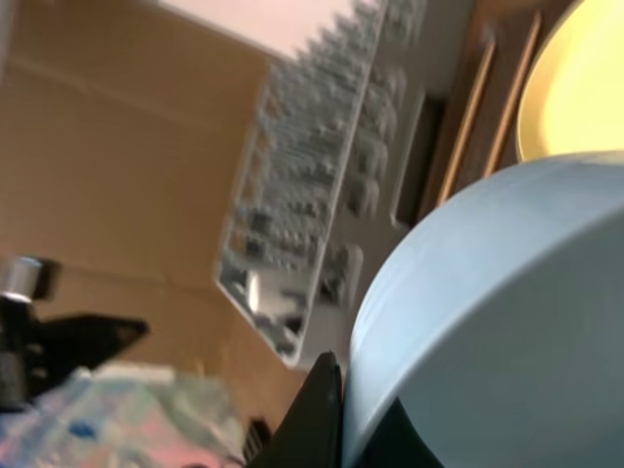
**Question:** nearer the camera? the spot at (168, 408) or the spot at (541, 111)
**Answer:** The spot at (541, 111)

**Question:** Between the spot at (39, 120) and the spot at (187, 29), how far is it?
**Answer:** 14.5 in

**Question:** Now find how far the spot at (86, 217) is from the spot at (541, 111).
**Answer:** 36.0 in

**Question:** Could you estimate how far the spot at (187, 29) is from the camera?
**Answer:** 38.3 in

